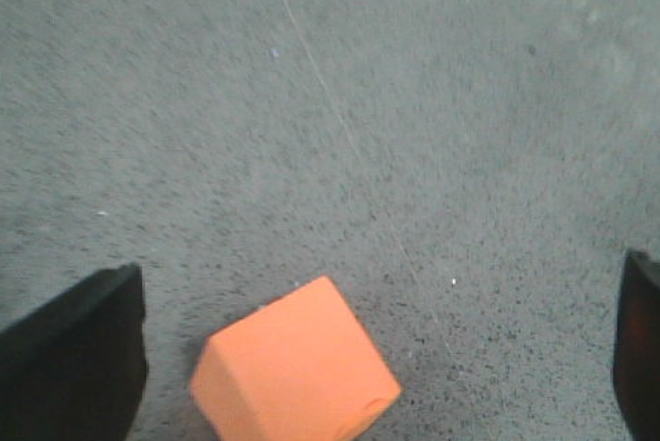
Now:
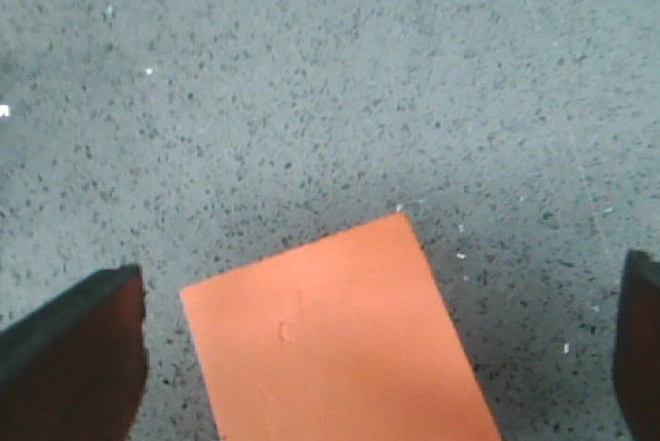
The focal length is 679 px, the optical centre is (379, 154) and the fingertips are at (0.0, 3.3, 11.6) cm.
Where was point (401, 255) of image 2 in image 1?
[330, 297]
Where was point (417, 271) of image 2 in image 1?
[341, 305]
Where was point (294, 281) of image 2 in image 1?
[273, 322]
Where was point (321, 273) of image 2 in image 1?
[286, 316]
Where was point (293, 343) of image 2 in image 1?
[279, 357]
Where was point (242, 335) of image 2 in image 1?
[253, 354]
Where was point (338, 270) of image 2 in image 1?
[295, 313]
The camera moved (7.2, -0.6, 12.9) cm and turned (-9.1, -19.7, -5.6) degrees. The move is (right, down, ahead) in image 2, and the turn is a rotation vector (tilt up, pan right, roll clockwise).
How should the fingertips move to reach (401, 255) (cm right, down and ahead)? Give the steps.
Same point in image 1: (330, 297)
Lens distortion: small
With the camera's turn undone = (330, 297) rotated by (9.1, 19.7, 5.6) degrees = (558, 195)
Shift in x = 558 - 401 = 157 px
Pixels from centre = 558 - 379 = 179 px
Depth = (focal length * move right - pixels from centre * move ahead) / shift = (679 * 7.2 - 179 * 12.9) / 157 = (4888.8 - 2309.1) / 157 = 2579.7 / 157 = 16.4 cm
Right of the camera = (x - centre x) * depth / focal length = (401 - 379) * 16.4 / 679 = 0.5 cm
Down from the camera = (y - centre y) * depth / focal length = (255 - 154) * 16.4 / 679 = 2.4 cm
From the fingertips = (right, down, depth) - fingertips = (0.5, 2.4, 16.4) - (0.0, 3.3, 11.6) = (0.5, -0.9, 4.8) cm
If I closed now, would that point be between the fingertips? no
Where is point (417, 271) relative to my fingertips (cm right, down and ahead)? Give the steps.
Same point in image 1: (341, 305)
Lens distortion: small
With the camera's turn undone = (341, 305) rotated by (9.1, 19.7, 5.6) degrees = (569, 205)
Shift in x = 569 - 417 = 152 px
Pixels from centre = 569 - 379 = 190 px
Depth = (focal length * move right - pixels from centre * move ahead) / shift = (679 * 7.2 - 190 * 12.9) / 152 = (4888.8 - 2451) / 152 = 2437.8 / 152 = 16.0 cm
Right of the camera = (x - centre x) * depth / focal length = (417 - 379) * 16.0 / 679 = 0.9 cm
Down from the camera = (y - centre y) * depth / focal length = (271 - 154) * 16.0 / 679 = 2.8 cm
From the fingertips = (right, down, depth) - fingertips = (0.9, 2.8, 16.0) - (0.0, 3.3, 11.6) = (0.9, -0.5, 4.4) cm
If I closed now, would that point be between the fingertips? no
